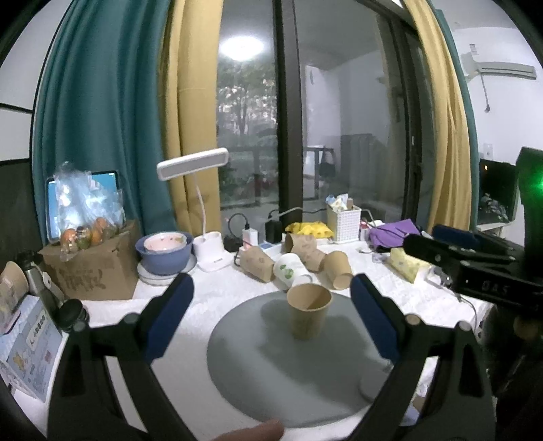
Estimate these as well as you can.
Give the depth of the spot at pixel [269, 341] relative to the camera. about 30.9 cm
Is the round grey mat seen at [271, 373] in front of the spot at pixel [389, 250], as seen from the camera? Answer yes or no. yes
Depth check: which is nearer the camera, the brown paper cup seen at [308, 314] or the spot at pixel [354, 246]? the brown paper cup seen at [308, 314]
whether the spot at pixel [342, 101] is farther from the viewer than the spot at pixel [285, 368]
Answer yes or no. yes
